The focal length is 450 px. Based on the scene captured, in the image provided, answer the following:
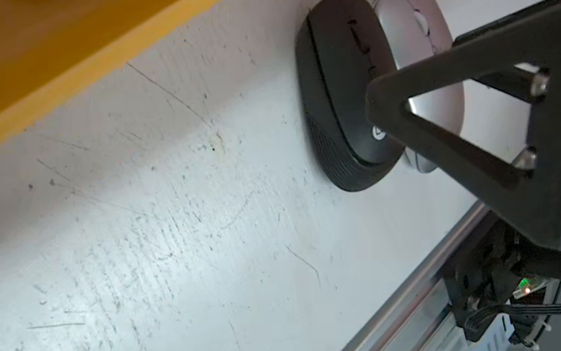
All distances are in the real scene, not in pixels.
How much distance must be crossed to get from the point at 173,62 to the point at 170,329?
0.113m

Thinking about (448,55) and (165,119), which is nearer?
(448,55)

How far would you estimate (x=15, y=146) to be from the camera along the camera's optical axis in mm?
155

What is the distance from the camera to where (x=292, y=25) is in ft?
0.780

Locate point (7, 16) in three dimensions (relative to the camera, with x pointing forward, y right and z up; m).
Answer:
(0.150, -0.096, 0.052)

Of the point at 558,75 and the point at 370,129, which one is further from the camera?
the point at 370,129

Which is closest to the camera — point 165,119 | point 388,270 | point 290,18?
point 165,119

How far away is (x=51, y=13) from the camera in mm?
159

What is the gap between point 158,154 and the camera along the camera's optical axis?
19.2 centimetres

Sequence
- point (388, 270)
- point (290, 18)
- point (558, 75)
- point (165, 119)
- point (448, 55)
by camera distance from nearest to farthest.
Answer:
point (558, 75) → point (448, 55) → point (165, 119) → point (290, 18) → point (388, 270)

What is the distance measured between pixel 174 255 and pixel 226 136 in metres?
0.058

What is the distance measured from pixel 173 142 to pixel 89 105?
0.039 meters

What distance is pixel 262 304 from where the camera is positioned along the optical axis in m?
0.232

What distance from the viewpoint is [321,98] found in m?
0.230

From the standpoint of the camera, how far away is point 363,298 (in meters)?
0.284

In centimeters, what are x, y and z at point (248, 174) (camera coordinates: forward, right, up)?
(22.4, -1.7, 0.0)

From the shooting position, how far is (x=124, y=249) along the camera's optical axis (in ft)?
0.599

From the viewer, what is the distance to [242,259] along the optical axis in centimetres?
22.3

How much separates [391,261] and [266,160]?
12.2cm

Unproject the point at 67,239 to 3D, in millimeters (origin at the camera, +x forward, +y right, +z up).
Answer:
(167, -85, -24)

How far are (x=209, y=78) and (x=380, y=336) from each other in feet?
0.631

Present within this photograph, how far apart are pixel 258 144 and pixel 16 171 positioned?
0.113m

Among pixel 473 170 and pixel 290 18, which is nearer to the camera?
pixel 473 170
